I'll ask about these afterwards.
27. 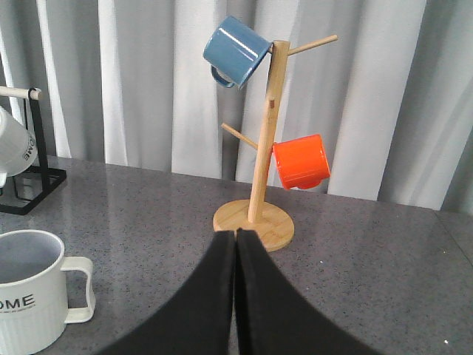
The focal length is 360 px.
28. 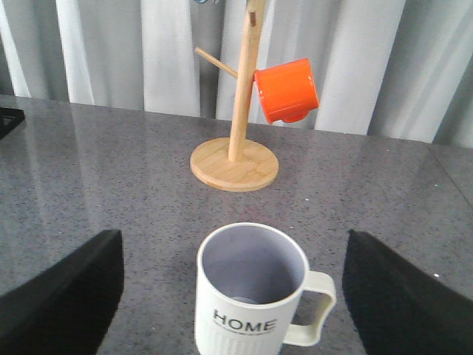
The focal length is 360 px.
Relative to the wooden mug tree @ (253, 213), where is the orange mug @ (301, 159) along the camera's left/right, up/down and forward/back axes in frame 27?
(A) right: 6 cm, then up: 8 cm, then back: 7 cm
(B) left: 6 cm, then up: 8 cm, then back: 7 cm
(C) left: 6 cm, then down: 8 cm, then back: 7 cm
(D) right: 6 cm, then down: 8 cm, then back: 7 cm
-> (A) right: 6 cm, then up: 8 cm, then back: 7 cm
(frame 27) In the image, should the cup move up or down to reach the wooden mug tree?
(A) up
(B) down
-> (B) down
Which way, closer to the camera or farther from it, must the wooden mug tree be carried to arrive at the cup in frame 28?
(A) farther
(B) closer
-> (B) closer
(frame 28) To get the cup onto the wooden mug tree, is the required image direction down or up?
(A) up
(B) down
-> (A) up
